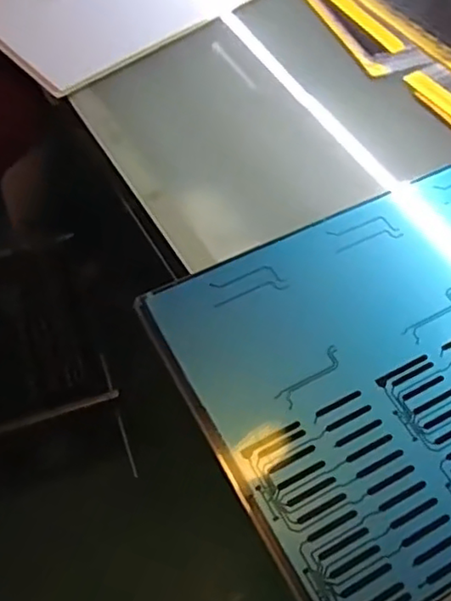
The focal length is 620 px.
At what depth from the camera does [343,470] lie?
58.7 centimetres

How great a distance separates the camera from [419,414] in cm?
61.3

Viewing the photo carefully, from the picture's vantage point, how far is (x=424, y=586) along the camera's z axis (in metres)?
0.516

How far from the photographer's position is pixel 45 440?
1.362 metres

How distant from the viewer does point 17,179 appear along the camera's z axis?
144.7cm

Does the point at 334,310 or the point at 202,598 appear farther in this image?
the point at 202,598

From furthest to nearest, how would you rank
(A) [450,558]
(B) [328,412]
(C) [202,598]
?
(C) [202,598]
(B) [328,412]
(A) [450,558]

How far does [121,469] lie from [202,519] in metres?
0.211

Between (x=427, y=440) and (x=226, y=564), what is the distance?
883 millimetres

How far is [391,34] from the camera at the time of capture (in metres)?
0.999

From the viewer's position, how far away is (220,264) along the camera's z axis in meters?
0.759

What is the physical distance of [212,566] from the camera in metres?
1.337

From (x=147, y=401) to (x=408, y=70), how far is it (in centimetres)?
85.7

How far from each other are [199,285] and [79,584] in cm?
93.2

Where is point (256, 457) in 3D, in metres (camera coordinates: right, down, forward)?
(0.030, 0.155, 0.601)

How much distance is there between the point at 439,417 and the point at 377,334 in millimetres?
116

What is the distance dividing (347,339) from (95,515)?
0.937m

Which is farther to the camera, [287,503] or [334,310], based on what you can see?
[334,310]

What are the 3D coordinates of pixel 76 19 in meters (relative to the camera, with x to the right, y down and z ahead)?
(-0.258, -0.498, 1.237)

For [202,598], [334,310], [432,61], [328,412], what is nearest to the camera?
[328,412]

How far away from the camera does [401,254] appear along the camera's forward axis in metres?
0.737

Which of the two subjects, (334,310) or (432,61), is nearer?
(334,310)

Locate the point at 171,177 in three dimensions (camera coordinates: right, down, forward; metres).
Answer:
(-0.066, -0.157, 0.863)
